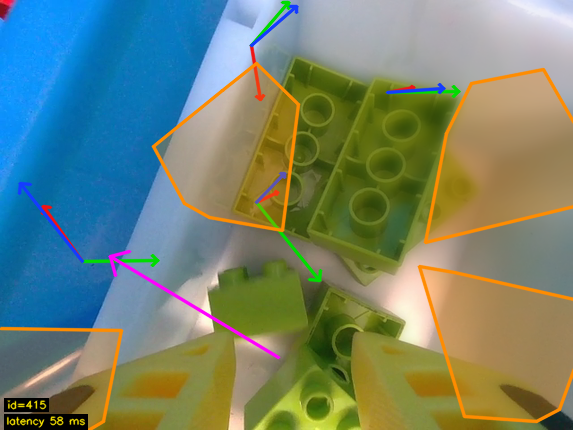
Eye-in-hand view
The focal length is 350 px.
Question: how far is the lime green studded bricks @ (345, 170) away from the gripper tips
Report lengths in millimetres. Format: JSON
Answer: {"answer_mm": 67}

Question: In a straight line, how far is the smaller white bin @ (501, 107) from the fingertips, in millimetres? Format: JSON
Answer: {"answer_mm": 115}

